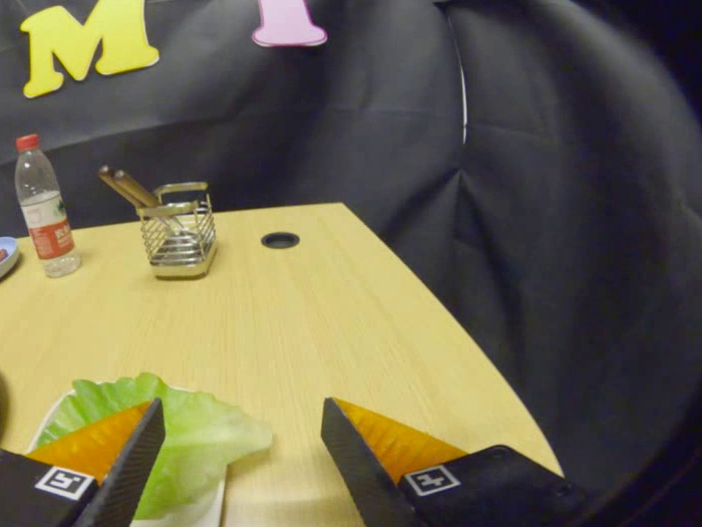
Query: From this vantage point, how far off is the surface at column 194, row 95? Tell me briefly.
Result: The surface at column 194, row 95 sits about 550 mm away.
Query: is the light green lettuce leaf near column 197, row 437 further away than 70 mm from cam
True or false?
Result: true
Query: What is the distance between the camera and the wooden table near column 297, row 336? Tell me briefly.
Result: I'd say 284 mm.
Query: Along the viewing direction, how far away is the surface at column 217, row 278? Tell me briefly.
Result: I'd estimate 375 mm.
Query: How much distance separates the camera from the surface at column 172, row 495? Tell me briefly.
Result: About 112 mm from the camera.
